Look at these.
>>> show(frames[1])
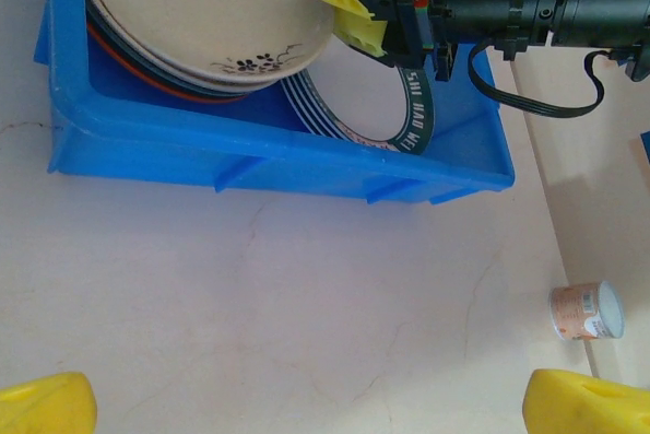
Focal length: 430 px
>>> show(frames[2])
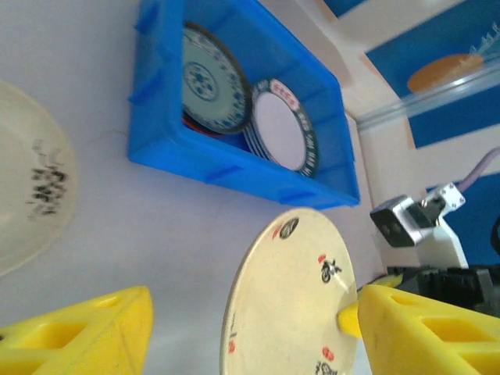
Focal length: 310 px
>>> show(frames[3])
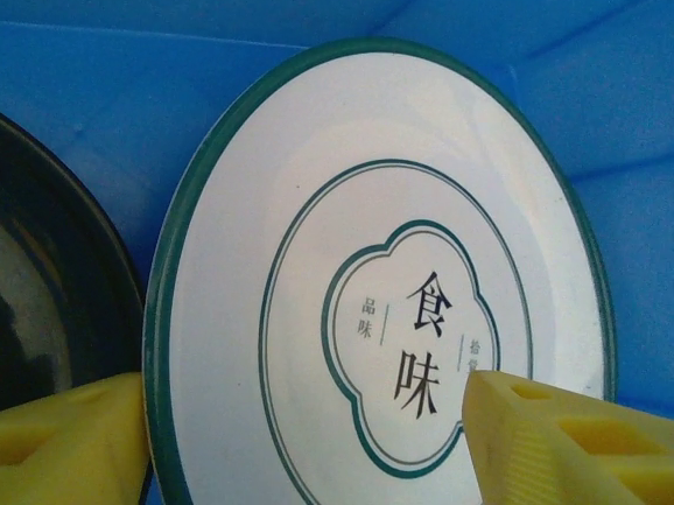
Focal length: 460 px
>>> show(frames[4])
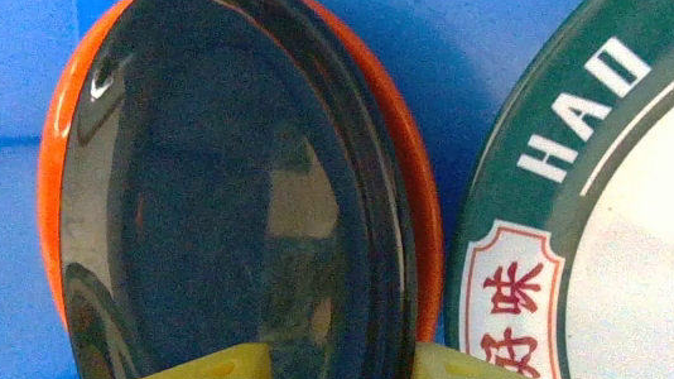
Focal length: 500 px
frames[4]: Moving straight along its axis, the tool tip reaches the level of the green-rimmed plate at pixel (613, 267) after 18 millimeters.
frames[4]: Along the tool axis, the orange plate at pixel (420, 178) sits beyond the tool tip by 31 millimeters.
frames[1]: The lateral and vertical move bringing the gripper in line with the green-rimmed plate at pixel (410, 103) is 103 millimeters right and 5 millimeters up.
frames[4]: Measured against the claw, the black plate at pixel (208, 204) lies left.
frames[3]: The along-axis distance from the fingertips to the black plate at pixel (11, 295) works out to 15 millimeters.
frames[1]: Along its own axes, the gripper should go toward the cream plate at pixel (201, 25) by 69 millimeters left and 73 millimeters up.
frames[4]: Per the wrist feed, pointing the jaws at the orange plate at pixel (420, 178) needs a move up.
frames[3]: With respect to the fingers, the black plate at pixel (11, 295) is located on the left.
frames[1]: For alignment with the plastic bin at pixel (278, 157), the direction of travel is left.
